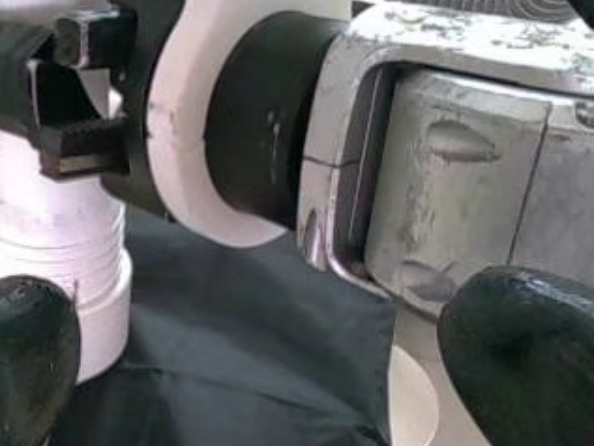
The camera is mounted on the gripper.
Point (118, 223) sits eleven inches from the camera.
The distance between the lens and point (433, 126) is five inches.
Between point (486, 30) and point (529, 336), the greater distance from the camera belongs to point (486, 30).
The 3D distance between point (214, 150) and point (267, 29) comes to one inch.
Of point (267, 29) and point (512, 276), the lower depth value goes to point (512, 276).
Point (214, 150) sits six inches from the camera.
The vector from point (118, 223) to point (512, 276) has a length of eight inches.
